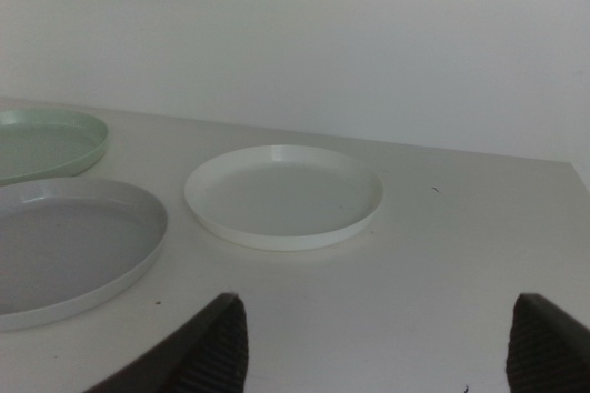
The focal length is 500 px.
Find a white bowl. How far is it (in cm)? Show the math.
Pixel: (283, 195)
Edges: (185, 198), (383, 198)
Span in pixels = 383 - 185 = 198 px
Physical span ≈ 18.4 cm
Distance = focal length × physical span / span in pixels = 500 × 18.4 / 198 = 46.5 cm
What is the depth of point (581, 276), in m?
0.426
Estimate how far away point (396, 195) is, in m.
0.524
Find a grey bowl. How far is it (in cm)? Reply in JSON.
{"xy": [67, 243], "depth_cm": 40.3}
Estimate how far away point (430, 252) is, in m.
0.439
